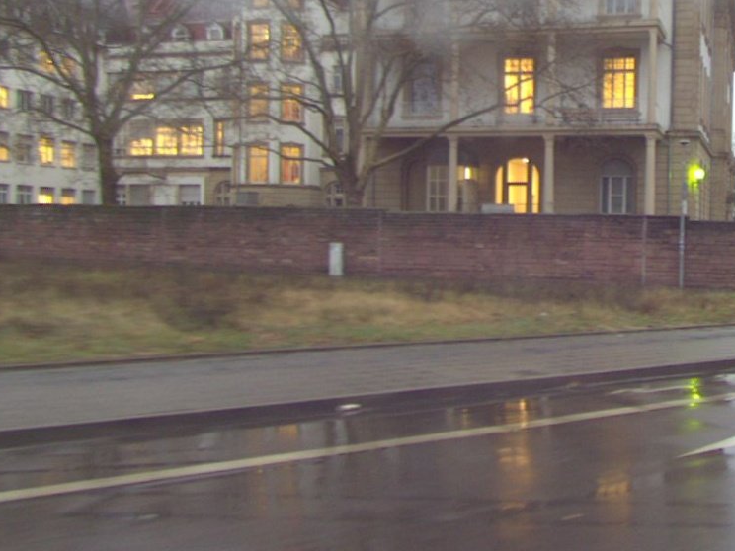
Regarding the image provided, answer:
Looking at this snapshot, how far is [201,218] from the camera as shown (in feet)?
124

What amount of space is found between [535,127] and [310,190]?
3277 cm

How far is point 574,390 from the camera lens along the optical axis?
10.8 meters

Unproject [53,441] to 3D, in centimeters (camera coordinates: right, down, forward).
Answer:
(-248, 128, 831)

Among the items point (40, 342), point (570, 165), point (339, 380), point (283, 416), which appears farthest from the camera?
point (570, 165)

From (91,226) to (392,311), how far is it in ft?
87.3

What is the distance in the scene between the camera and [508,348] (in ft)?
44.4

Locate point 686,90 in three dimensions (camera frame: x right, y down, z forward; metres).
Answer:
(14.30, -8.00, 42.41)

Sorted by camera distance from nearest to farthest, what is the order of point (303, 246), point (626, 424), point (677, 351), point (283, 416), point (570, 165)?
point (626, 424) → point (283, 416) → point (677, 351) → point (303, 246) → point (570, 165)

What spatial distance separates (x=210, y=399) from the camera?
31.0ft

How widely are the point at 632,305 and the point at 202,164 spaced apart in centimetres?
6253

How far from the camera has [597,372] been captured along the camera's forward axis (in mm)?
11743

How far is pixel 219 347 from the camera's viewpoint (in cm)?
1239

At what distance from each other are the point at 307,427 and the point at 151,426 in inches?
52.3

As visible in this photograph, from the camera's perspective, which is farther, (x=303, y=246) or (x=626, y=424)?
(x=303, y=246)

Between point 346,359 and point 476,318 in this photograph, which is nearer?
point 346,359

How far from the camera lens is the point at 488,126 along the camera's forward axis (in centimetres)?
4293

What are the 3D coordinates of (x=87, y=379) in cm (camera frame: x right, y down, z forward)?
(-276, 100, 1031)

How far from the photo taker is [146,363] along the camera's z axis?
11432 millimetres

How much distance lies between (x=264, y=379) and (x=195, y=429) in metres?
1.98

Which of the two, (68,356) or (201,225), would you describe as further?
(201,225)

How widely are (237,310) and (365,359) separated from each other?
3.70 m

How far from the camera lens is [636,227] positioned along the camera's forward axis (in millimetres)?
31199
